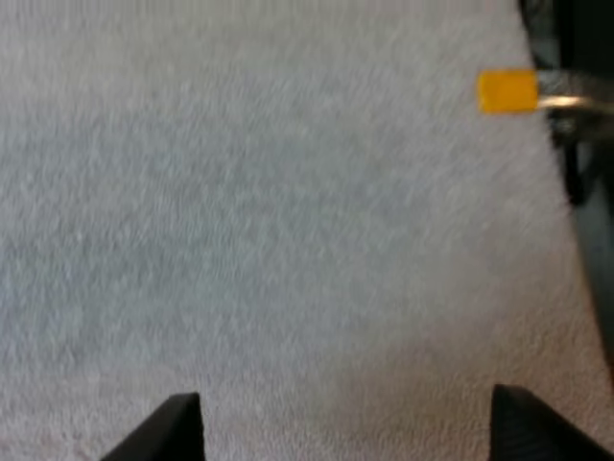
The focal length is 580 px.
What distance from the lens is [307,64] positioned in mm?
331

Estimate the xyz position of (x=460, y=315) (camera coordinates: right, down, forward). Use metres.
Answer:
(0.074, 0.038, 0.296)

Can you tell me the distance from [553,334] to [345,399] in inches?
4.24

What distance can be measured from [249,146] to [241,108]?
24 millimetres

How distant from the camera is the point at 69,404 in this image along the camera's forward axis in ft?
0.932

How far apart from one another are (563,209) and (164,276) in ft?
0.692

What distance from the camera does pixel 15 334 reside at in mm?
295

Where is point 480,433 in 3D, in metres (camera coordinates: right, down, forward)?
(0.079, 0.092, 0.280)

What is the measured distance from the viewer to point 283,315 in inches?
11.63

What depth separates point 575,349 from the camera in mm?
290

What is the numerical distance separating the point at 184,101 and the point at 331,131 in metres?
0.083

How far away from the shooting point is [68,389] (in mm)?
286

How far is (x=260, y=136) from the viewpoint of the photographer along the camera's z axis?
320mm

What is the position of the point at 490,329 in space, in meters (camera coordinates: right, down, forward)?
(0.088, 0.045, 0.293)

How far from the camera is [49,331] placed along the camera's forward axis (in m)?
0.295

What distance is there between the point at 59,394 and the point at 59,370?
0.038ft

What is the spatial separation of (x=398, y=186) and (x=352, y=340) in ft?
0.279

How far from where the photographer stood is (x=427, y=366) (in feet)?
0.947
